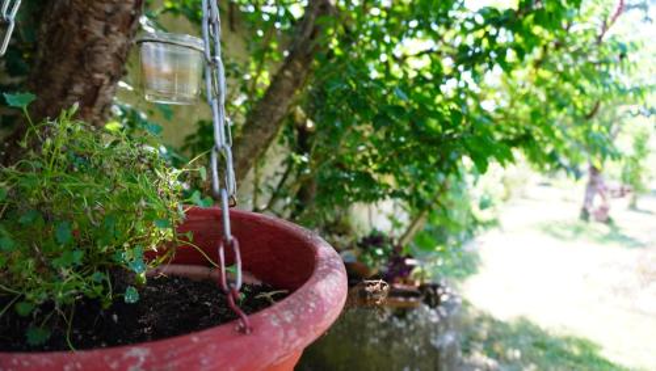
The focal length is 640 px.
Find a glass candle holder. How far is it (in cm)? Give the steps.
Position in the image: (171, 67)
Opposite edges: (164, 33), (179, 104)
Size in the image = sqrt((179 - 164)^2 + (104 - 33)^2) = 73 px
Physical size ≈ 8.3 cm
Depth = focal length * physical size / size in the image = 640 * 8.3 / 73 = 72.8 cm
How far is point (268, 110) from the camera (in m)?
0.939
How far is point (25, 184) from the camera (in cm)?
59.0
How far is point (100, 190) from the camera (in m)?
0.603
